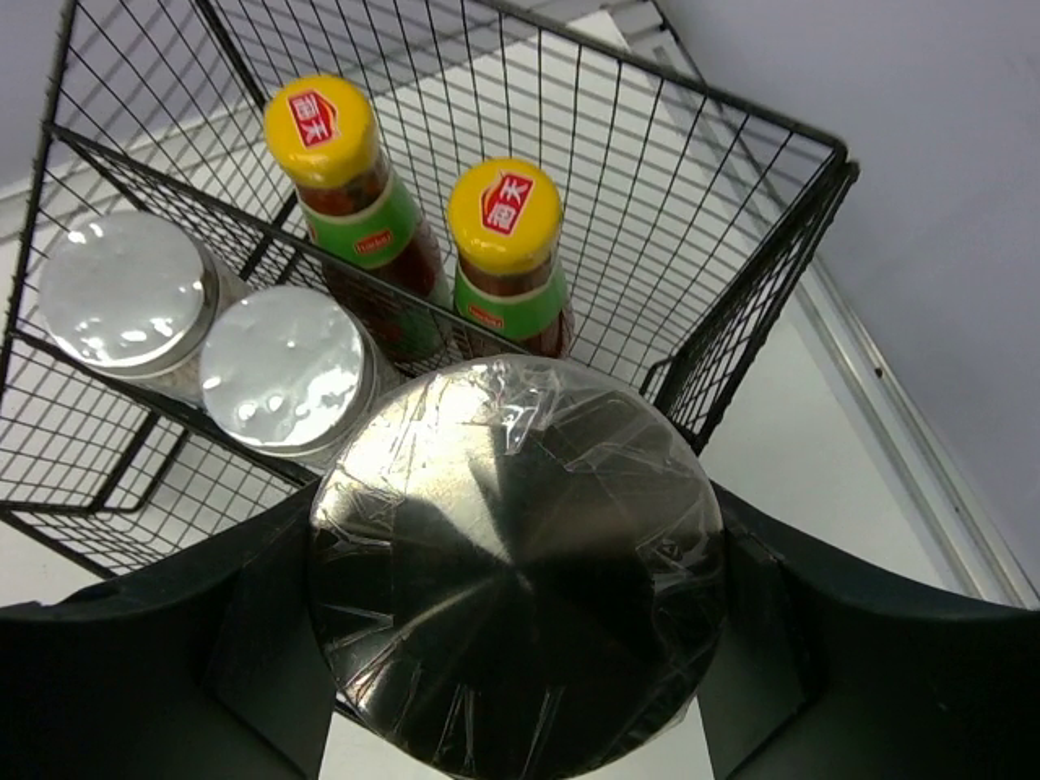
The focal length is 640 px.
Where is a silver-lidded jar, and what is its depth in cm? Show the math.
Pixel: (135, 293)
Edge pixels: (47, 261), (209, 329)
Apparent size = sqrt((209 - 47)**2 + (329 - 261)**2) = 176 px
Actual size ~ 6.0 cm
Depth = focal length * actual size / apparent size = 640 * 6.0 / 176 = 21.8 cm
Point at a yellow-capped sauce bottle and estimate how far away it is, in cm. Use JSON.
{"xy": [504, 207], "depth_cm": 17.8}
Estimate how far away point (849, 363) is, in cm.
40.7
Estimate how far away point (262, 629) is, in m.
0.09
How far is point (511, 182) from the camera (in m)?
0.18
